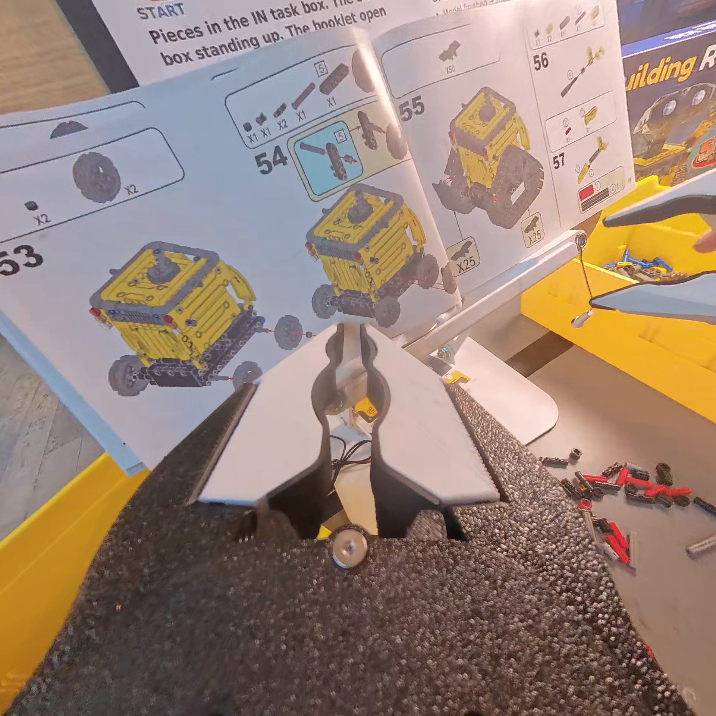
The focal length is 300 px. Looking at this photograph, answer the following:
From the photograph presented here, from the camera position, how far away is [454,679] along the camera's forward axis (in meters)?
0.039

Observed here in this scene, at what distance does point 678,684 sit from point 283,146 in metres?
0.335

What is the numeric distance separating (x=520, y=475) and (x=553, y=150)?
0.713 ft

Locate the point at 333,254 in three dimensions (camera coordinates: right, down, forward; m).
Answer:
(-0.011, -0.045, 0.132)

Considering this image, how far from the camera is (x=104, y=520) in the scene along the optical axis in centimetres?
24.0

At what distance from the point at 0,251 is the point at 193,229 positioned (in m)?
0.061

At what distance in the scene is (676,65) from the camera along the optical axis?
31.0cm

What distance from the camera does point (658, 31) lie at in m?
0.333

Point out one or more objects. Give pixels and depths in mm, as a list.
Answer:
- grey table (639, 407): 277 mm
- open instruction booklet (194, 194): 112 mm
- white stand (503, 279): 180 mm

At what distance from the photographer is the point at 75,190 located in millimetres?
104

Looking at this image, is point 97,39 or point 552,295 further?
point 552,295

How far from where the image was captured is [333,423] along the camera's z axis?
0.327 m

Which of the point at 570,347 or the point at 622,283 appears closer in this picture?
the point at 622,283

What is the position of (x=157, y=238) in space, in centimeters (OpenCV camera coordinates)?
(-7.5, -4.5, 11.3)

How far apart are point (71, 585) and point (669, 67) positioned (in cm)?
72.3

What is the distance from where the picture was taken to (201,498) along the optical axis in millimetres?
64

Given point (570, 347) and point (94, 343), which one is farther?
point (570, 347)

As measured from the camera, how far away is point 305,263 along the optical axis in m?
0.130
